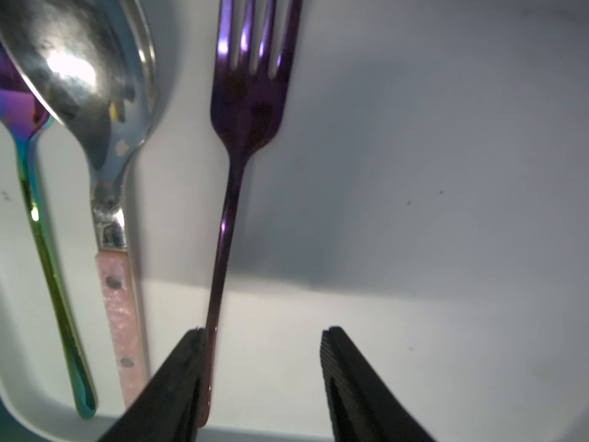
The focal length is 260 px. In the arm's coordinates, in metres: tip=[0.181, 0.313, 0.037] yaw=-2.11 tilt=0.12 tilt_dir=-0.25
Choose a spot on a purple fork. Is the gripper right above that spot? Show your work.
Purple fork: at (241, 116)
Spot straight below the gripper: (260, 306)
Offset right in the image ≈ -0.007 m
Offset up in the image ≈ 0.078 m
Image right, in the arm's axes = (cos(yaw), sin(yaw)) = (cos(-2.11), sin(-2.11)) = (-0.513, -0.858)
Image up, in the arm's axes = (-sin(yaw), cos(yaw)) = (0.858, -0.513)
Move = offset right · image right + offset up · image up = -0.007 · (-0.513, -0.858) + 0.078 · (0.858, -0.513) = (0.071, -0.034) m
Target = tip + move = (0.181, 0.313) + (0.071, -0.034) = (0.252, 0.279) m
Distance to move = √(0.071² + (-0.034)²) = 0.079 m
Lined up (within 0.02 m)? 0.079 ≥ 0.02, so no
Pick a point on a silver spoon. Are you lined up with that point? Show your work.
Silver spoon: at (72, 85)
Spot straight below the gripper: (260, 306)
Offset right in the image ≈ -0.056 m
Offset up in the image ≈ 0.086 m
Image right, in the arm's axes = (cos(yaw), sin(yaw)) = (cos(-2.11), sin(-2.11)) = (-0.513, -0.858)
Image up, in the arm's axes = (-sin(yaw), cos(yaw)) = (0.858, -0.513)
Move = offset right · image right + offset up · image up = -0.056 · (-0.513, -0.858) + 0.086 · (0.858, -0.513) = (0.103, 0.004) m
Target = tip + move = (0.181, 0.313) + (0.103, 0.004) = (0.284, 0.317) m
Distance to move = √(0.103² + 0.004²) = 0.103 m
Lined up (within 0.02 m)? 0.103 ≥ 0.02, so no
